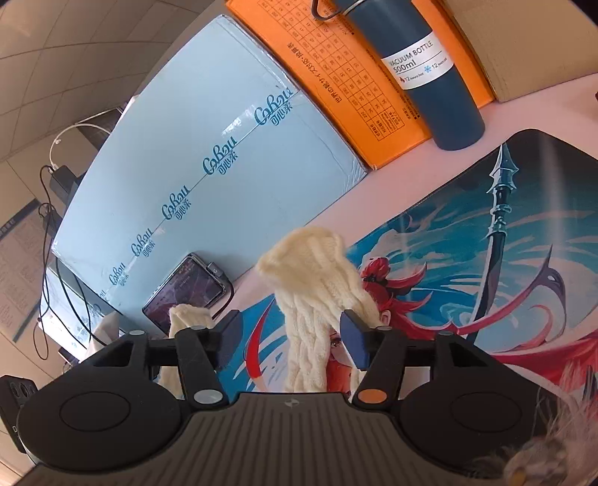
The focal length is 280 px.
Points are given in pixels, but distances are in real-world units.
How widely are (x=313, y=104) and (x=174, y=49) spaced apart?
4.19 m

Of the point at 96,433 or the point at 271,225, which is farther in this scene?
the point at 271,225

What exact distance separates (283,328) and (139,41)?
3.71 m

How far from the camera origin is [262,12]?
0.23m

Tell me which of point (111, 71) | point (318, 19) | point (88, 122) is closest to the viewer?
point (318, 19)

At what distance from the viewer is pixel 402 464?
3.6 centimetres

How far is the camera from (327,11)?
0.729 ft

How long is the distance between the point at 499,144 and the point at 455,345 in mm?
230

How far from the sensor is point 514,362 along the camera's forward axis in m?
0.09

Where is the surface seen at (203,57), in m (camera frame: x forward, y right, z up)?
(0.258, -0.100, 0.222)

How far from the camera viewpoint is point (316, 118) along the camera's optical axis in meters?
0.30

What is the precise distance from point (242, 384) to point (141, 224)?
26.2 cm

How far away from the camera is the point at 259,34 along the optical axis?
0.820 feet

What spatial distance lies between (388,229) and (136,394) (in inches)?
9.17

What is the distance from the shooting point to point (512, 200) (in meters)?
0.15

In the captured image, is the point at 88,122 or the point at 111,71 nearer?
the point at 111,71

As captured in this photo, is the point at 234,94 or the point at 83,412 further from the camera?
the point at 234,94

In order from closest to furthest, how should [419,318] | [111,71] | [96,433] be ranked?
[96,433]
[419,318]
[111,71]

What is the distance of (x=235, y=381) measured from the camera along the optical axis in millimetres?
242

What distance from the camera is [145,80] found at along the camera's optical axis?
3.28 m

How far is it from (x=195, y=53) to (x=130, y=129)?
4.95 inches

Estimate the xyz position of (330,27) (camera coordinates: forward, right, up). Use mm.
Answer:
(235, 45, 246)

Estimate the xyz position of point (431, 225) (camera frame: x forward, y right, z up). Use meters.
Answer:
(0.204, 0.114, 0.019)
